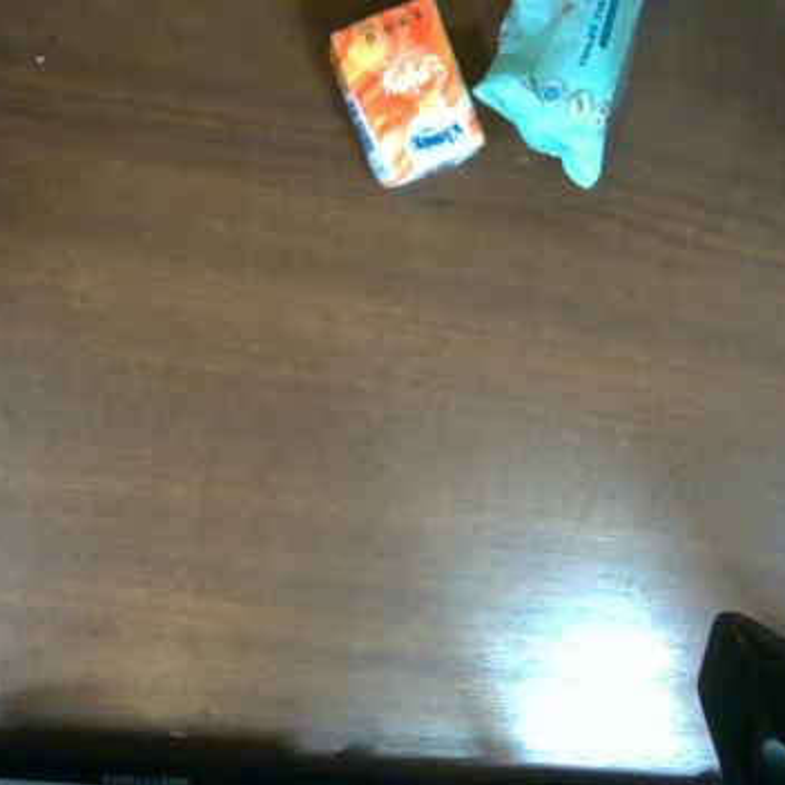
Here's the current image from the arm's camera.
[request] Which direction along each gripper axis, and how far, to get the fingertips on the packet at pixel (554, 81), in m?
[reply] 0.096 right; 0.059 up; 0.299 forward
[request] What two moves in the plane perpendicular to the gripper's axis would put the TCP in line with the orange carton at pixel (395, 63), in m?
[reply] 0.022 right; 0.066 up
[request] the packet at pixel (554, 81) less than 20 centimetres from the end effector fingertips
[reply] No
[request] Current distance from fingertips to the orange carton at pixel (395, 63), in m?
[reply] 0.314
